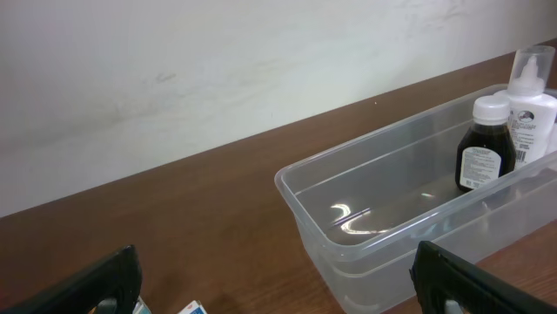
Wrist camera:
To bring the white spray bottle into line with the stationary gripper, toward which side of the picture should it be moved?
left
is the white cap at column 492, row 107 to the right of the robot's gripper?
yep
